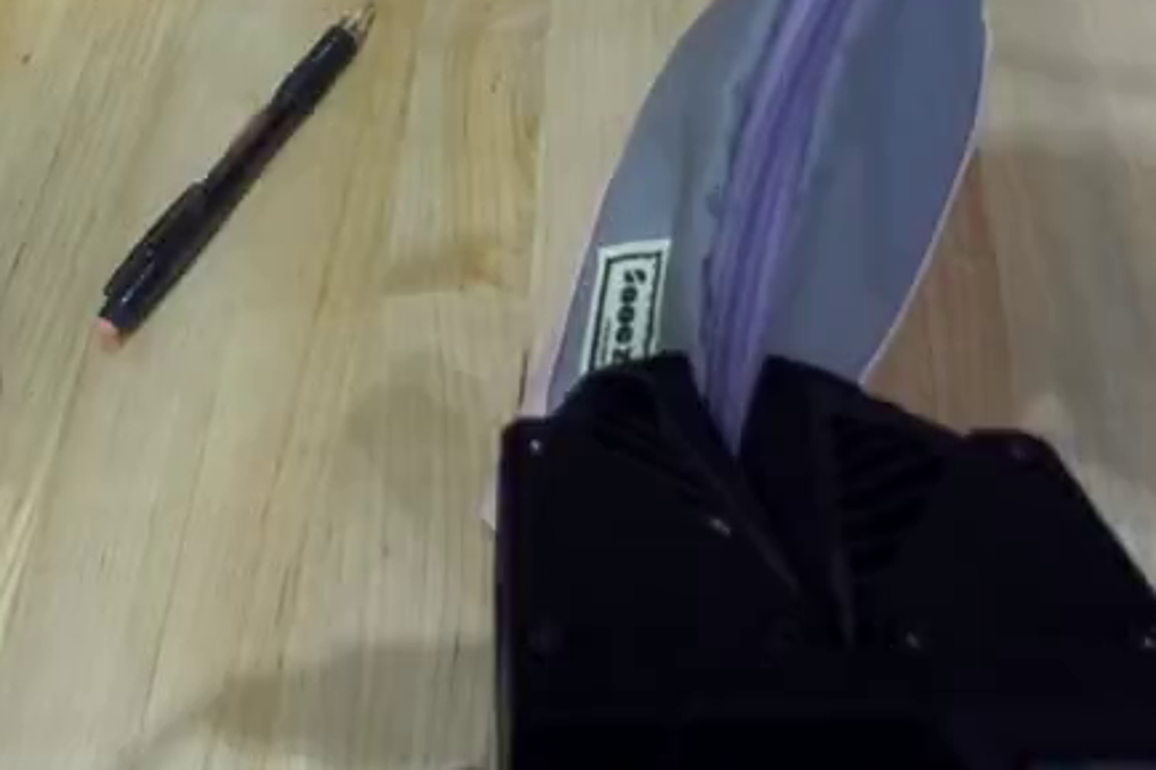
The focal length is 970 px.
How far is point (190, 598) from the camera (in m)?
0.27
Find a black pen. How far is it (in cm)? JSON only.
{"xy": [155, 265], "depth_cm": 30.5}
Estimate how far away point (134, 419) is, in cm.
29.0
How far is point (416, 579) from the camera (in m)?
0.26
